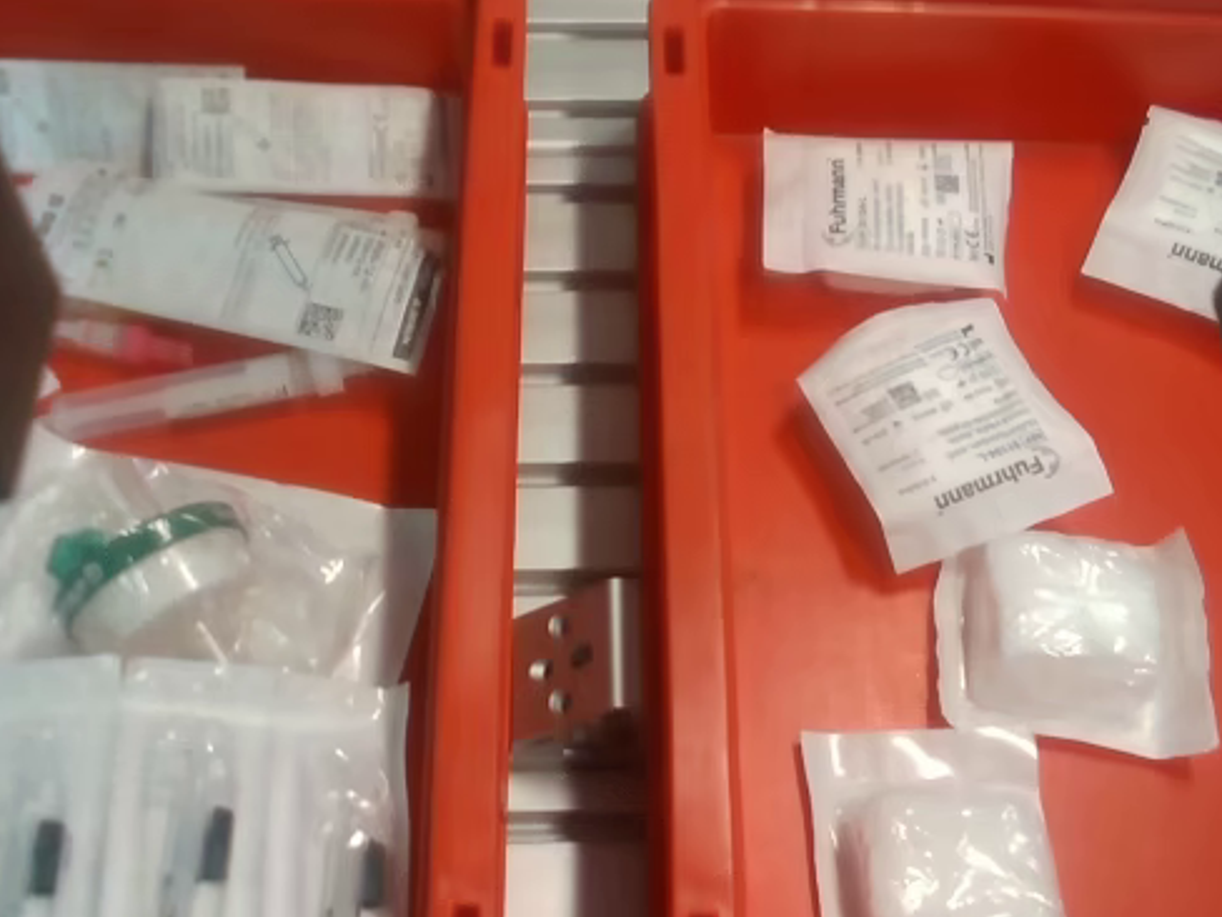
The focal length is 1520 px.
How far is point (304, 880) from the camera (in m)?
0.387
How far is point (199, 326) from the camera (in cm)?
50.5
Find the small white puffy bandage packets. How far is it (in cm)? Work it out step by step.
Pixel: (947, 427)
Opposite edges: (891, 312), (1010, 536)
Size in pixels = sqrt((1010 - 891)**2 + (536 - 312)**2) = 254 px
Actual size ~ 8.3 cm
Depth = focal length * actual size / size in pixels = 1520 * 8.3 / 254 = 49.7 cm
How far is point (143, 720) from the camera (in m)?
0.403
